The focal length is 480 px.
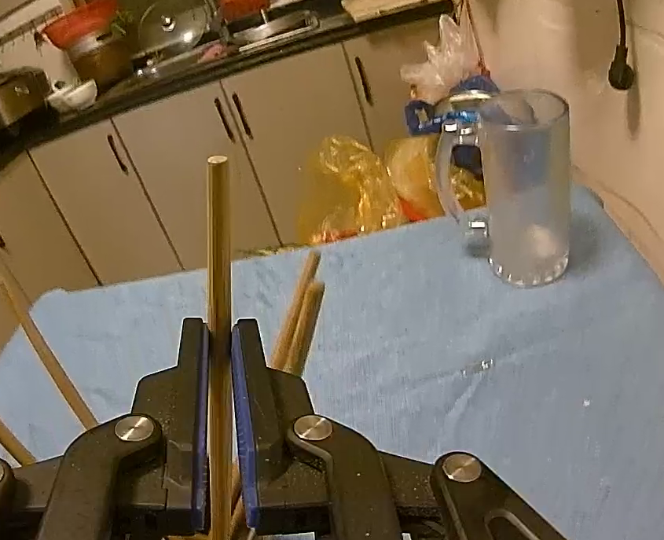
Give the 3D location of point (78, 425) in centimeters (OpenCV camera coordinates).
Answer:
(-22.1, 15.0, 38.2)

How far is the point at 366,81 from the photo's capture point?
4.243 ft

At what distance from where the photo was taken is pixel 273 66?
1254 mm

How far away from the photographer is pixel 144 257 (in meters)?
1.627

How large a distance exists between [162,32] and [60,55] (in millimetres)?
455

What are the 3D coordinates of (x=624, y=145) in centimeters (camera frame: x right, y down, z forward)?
(42.4, -15.1, 57.5)

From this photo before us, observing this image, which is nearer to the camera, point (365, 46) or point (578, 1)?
point (578, 1)

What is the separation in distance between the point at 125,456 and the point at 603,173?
2.559ft

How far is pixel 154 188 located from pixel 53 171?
1.208ft

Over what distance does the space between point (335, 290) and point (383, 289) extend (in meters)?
0.049

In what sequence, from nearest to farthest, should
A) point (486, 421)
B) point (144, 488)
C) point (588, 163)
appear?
point (144, 488), point (486, 421), point (588, 163)

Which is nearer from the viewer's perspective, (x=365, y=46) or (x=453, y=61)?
(x=453, y=61)

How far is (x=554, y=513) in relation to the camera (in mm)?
250

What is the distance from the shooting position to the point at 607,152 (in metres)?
0.636

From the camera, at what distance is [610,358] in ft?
1.064

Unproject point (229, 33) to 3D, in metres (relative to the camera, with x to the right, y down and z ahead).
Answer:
(-0.343, -0.849, 1.560)

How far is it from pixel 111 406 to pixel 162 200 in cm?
120.2

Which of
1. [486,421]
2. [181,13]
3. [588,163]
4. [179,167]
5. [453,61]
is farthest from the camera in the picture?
[181,13]

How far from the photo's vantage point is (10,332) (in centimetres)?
116.3

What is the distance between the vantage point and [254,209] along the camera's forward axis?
5.025 feet

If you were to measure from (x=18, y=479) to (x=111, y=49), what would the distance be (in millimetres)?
1802

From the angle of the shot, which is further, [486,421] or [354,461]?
[486,421]

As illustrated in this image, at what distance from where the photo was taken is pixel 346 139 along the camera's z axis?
27.54 inches
